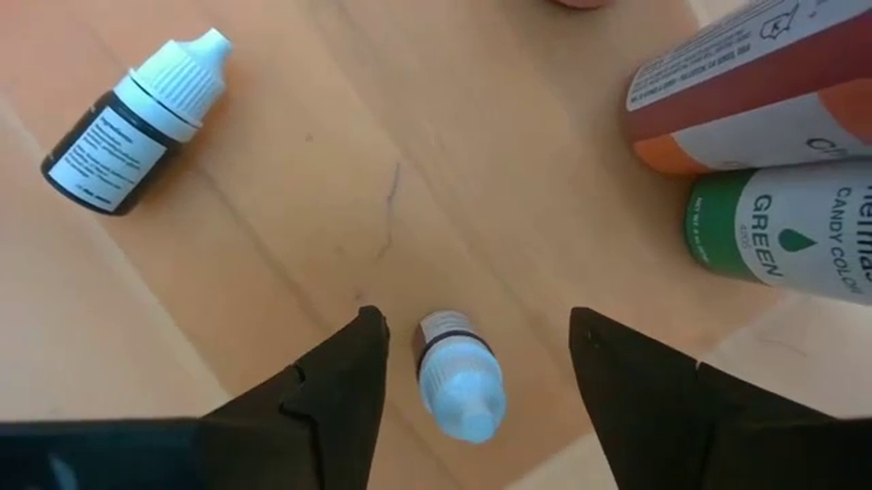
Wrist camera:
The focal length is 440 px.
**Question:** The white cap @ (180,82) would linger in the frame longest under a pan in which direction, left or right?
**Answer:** left

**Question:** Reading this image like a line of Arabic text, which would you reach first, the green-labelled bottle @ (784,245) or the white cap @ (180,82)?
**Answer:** the green-labelled bottle

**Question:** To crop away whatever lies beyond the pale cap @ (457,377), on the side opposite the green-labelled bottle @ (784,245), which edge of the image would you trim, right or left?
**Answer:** left

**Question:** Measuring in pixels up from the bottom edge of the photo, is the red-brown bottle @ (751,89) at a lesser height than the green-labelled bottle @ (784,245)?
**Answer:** no

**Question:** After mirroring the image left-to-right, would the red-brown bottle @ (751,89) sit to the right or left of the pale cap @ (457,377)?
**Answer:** left

